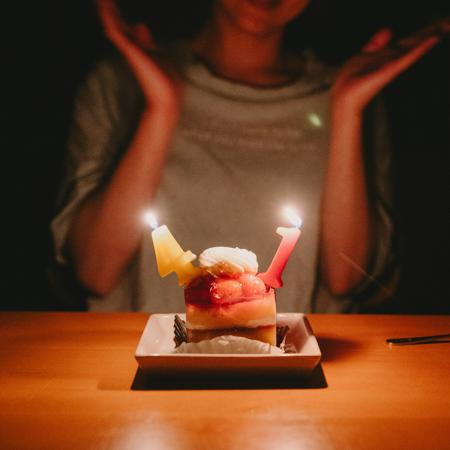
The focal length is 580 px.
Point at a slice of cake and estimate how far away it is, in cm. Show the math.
Position in the image: (229, 298)
Edge pixels: (203, 252), (272, 345)
Apparent size = √((272 − 203)² + (345 − 252)²) = 116 px
Real size ≈ 9.1 cm
Distance = focal length × real size ÷ apparent size = 580 × 9.1 ÷ 116 = 45.5 cm
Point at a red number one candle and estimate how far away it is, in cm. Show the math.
Position in the image: (282, 251)
Edge pixels: (270, 285), (296, 214)
Apparent size = √((296 − 270)² + (285 − 214)²) = 76 px
Real size ≈ 6.0 cm
Distance = focal length × real size ÷ apparent size = 580 × 6.0 ÷ 76 = 45.8 cm
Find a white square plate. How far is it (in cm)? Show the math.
Position in the image: (226, 362)
Edge pixels: (136, 352), (321, 354)
Apparent size = √((321 − 136)² + (354 − 352)²) = 185 px
Real size ≈ 13.6 cm
Distance = focal length × real size ÷ apparent size = 580 × 13.6 ÷ 185 = 42.6 cm
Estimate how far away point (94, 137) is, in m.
0.640
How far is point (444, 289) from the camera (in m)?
0.674
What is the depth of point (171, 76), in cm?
63.6
